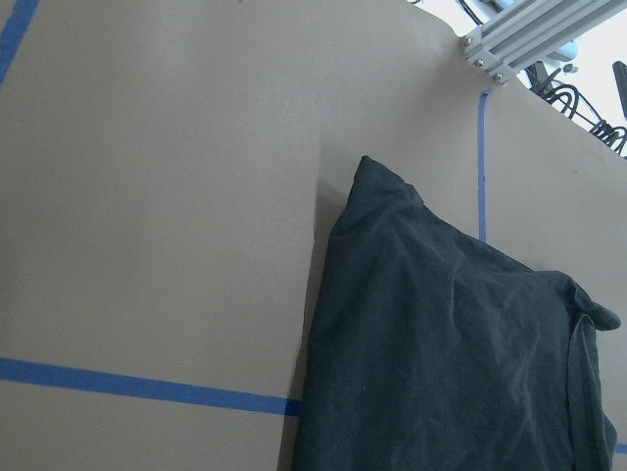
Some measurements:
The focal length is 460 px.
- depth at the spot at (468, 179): 45.2 cm
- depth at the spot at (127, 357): 24.7 cm
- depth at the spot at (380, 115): 40.5 cm
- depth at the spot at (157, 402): 24.9 cm
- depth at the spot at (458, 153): 45.3 cm
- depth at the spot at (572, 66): 89.5 cm
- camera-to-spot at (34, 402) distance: 22.0 cm
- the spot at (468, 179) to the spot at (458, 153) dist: 2.7 cm
